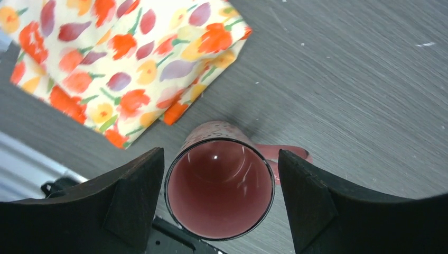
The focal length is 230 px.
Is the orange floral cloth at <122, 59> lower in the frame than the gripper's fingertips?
no
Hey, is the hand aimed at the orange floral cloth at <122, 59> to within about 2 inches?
no
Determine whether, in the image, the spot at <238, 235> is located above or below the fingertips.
below
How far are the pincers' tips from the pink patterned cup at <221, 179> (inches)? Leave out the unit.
5.7
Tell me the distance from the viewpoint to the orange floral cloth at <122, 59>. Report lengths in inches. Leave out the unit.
9.5
